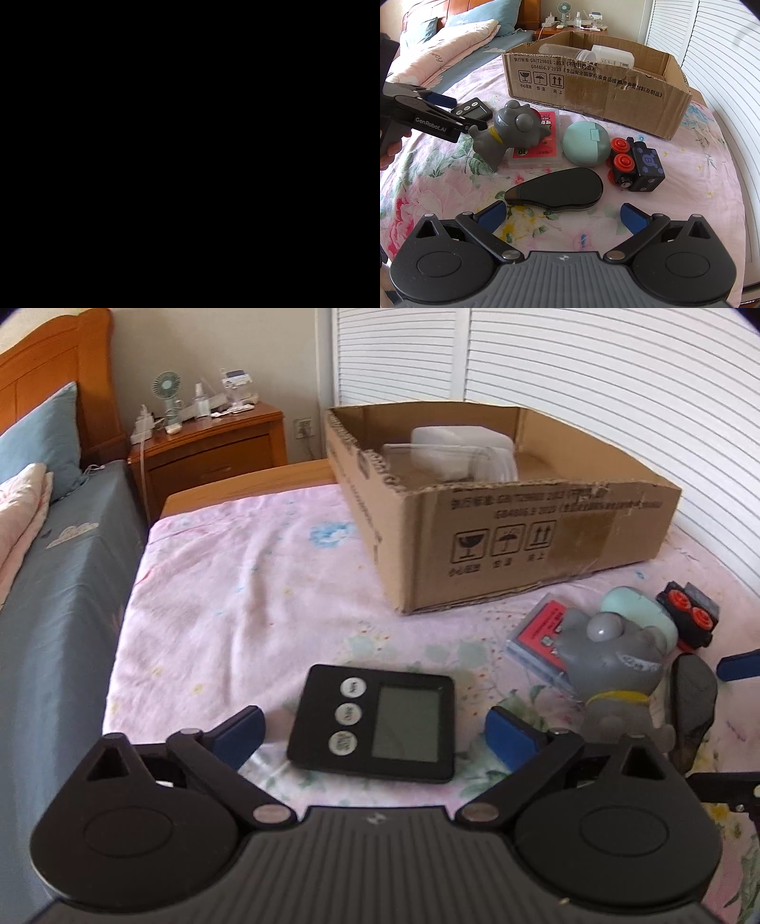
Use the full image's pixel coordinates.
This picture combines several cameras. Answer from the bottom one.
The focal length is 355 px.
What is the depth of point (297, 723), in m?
0.145
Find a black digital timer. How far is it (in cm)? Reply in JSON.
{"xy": [373, 726], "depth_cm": 14.4}
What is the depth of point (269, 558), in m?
0.239
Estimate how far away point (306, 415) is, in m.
1.275
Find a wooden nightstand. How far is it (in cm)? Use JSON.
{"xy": [214, 446], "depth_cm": 83.6}
